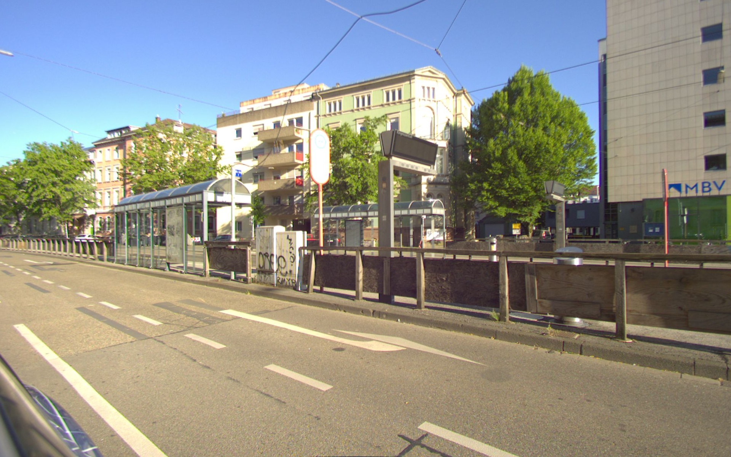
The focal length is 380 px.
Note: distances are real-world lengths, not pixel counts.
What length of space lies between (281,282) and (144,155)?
4320 centimetres

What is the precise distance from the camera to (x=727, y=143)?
94.4ft

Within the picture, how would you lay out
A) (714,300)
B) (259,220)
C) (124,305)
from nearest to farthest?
1. (714,300)
2. (124,305)
3. (259,220)

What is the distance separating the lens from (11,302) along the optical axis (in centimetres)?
839

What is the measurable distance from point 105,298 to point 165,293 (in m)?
1.24

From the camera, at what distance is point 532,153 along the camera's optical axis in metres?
29.7

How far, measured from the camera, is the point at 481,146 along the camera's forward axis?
3238cm

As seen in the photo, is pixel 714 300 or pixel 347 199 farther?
pixel 347 199

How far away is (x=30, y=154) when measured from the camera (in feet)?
174

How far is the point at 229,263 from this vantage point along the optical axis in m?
10.4

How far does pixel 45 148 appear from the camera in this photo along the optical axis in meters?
54.0

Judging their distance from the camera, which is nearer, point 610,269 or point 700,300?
point 700,300

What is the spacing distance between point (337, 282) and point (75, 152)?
6458 cm

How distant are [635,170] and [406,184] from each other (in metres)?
19.5

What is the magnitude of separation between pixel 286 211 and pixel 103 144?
1513 inches

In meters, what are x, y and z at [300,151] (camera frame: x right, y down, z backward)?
(-7.04, -8.73, -45.28)

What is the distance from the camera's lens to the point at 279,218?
141 feet

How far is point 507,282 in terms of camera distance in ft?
17.9

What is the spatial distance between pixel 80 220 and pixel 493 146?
65674 mm

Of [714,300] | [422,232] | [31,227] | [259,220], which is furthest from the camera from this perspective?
[31,227]

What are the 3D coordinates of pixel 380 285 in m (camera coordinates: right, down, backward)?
(0.39, 1.06, -7.09)

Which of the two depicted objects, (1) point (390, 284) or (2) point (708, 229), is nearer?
(1) point (390, 284)

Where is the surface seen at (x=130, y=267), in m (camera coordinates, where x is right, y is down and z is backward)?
(-9.46, 1.60, -15.66)
